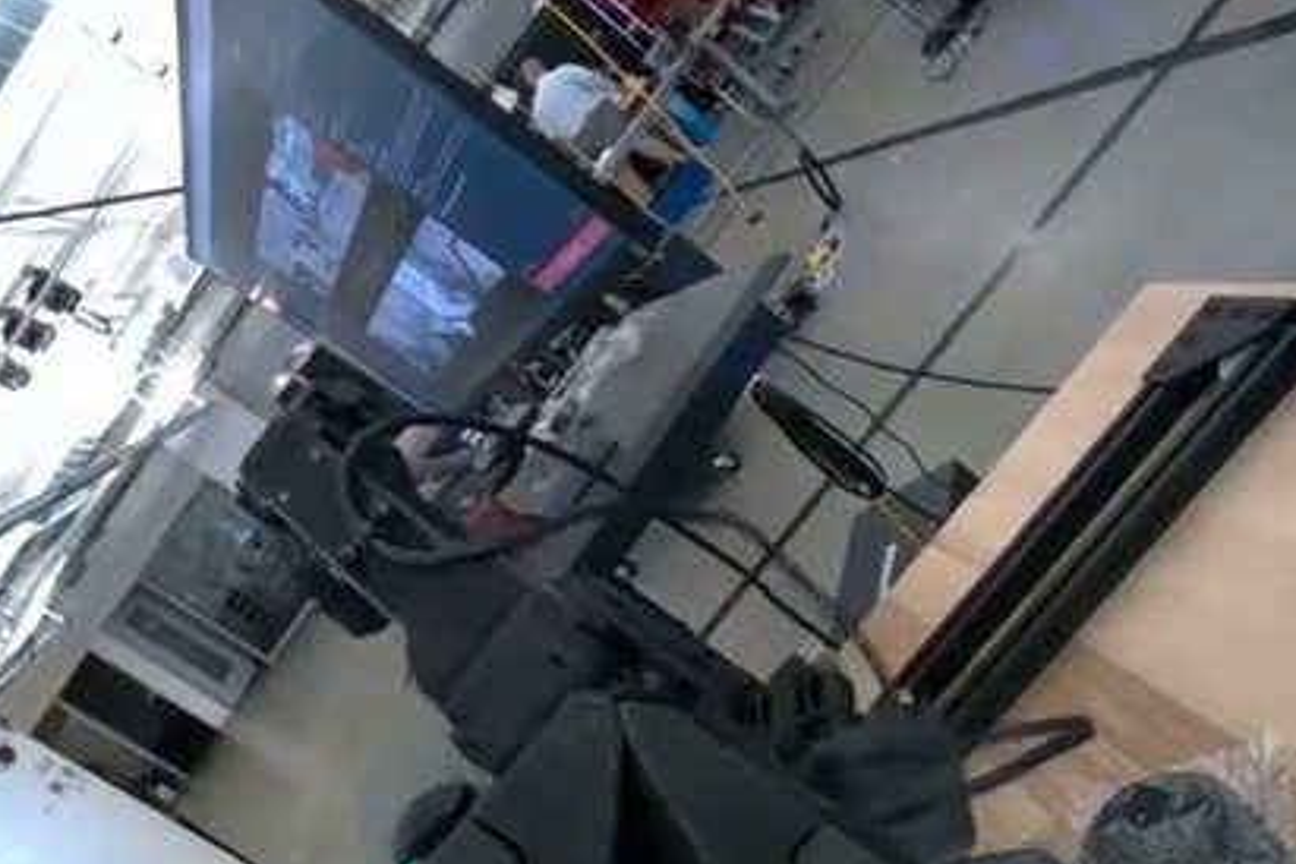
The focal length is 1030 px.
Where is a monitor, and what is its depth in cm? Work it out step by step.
Pixel: (395, 212)
Opposite edges: (187, 66), (557, 330)
Size in pixels = sqrt((557 - 187)^2 + (330 - 66)^2) = 455 px
Real size ≈ 41.3 cm
Depth = focal length * real size / size in pixels = 1030 * 41.3 / 455 = 93.5 cm
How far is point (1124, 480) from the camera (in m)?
0.59
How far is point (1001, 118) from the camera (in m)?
3.37
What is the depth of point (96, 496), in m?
4.47
